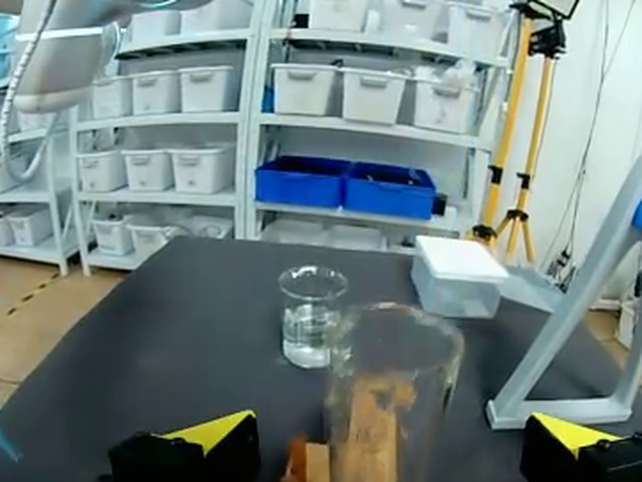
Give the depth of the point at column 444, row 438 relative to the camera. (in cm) Estimated at 26.5 cm.
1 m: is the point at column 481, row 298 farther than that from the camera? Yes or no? No.
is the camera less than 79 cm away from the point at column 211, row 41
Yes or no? No.
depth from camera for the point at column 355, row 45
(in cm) I'd say 166.8 cm.
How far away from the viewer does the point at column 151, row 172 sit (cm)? The camera is 186.4 cm from the point at column 151, row 172.
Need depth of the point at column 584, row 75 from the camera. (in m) Looks like 1.814 m.
